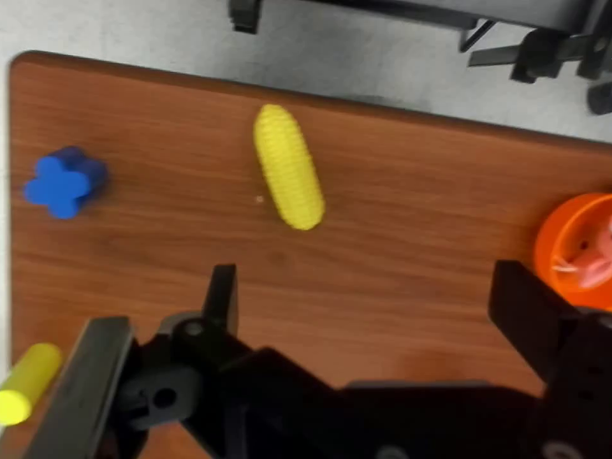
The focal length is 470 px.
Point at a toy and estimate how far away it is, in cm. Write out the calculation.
Position in the image: (71, 176)
Edge pixels: (48, 208), (83, 153)
Span in pixels = √((83 - 48)² + (208 - 153)²) = 65 px
Physical span ≈ 4.7 cm
Distance from the camera = focal length · physical span / span in pixels = 470 · 4.7 / 65 = 34.0 cm
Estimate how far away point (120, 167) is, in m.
0.355
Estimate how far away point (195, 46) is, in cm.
107.2
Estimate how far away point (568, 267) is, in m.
0.366
